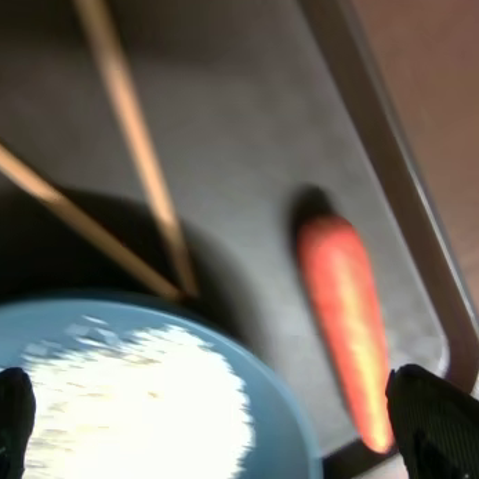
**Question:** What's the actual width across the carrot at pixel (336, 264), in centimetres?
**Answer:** 2.7

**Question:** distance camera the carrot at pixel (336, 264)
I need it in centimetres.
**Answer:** 19.2

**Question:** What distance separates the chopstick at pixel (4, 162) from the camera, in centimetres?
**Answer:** 18.7

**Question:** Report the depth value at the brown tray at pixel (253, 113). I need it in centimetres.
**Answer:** 19.5

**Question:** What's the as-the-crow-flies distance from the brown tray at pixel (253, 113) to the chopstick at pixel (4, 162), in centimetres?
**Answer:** 10.7

